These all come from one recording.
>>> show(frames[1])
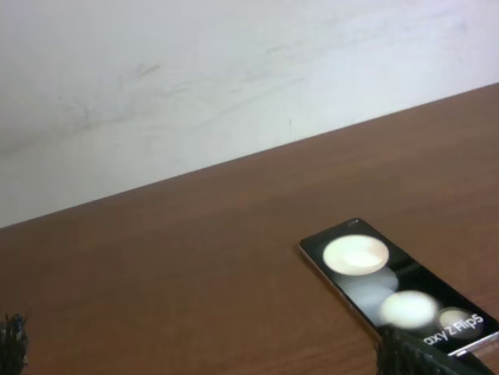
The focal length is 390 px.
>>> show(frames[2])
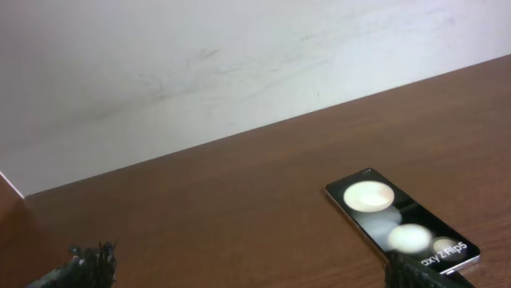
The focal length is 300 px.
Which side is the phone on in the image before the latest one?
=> Right
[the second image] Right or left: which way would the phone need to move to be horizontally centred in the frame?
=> Left
